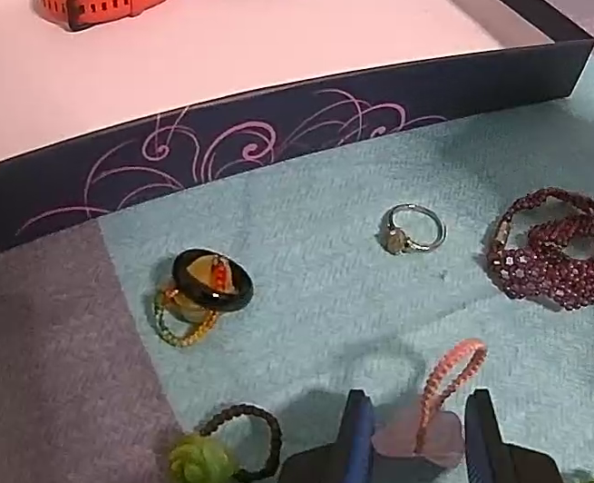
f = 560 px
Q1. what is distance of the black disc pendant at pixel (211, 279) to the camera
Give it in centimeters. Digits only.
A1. 14.1

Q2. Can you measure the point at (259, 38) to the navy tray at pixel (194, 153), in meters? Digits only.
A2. 0.093

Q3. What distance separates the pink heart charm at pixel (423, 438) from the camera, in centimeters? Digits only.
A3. 11.9

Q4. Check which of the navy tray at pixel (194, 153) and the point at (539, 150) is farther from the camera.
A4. point at (539, 150)

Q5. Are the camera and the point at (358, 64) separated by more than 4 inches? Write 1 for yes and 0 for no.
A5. 1

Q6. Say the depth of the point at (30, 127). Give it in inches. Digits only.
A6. 7.4

